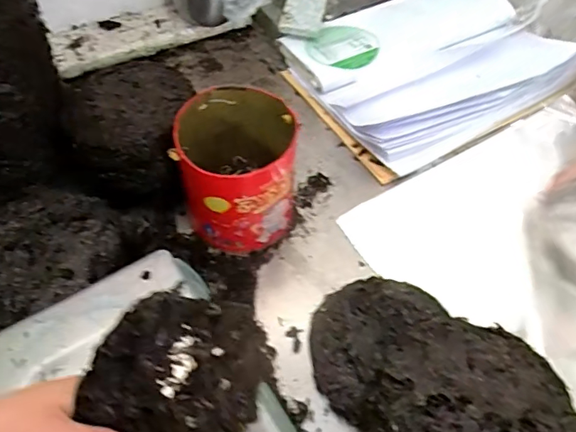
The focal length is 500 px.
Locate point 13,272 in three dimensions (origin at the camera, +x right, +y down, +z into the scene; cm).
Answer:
(-33.8, 6.9, 61.6)

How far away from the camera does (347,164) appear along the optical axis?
85.9 cm

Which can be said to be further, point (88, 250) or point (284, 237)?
point (284, 237)

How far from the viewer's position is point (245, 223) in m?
0.688

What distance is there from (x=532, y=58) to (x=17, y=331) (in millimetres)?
1031

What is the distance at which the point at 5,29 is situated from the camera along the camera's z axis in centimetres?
61.4

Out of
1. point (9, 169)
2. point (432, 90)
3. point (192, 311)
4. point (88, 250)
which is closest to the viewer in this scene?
point (192, 311)

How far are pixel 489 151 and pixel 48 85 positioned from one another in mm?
737

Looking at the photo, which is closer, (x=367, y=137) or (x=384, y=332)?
(x=384, y=332)

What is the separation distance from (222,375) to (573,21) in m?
1.685

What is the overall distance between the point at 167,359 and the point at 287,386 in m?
0.317

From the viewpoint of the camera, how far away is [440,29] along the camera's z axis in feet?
3.417

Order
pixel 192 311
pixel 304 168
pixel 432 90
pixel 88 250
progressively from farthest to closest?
pixel 432 90
pixel 304 168
pixel 88 250
pixel 192 311

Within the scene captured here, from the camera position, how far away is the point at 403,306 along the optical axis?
26.90 inches

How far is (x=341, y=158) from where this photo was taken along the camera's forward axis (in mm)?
861

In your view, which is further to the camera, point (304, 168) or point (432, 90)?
point (432, 90)

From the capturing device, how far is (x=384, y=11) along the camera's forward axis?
105.9 centimetres

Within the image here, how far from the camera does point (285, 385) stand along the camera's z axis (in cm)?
64.5

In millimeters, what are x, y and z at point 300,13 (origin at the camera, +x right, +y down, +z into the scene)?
(26, -410, 989)

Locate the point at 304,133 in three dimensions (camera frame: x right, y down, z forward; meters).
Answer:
(0.029, -0.147, 0.879)

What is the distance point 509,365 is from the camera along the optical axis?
0.578 m

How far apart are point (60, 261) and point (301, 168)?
394 millimetres

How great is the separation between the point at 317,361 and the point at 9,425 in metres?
0.395
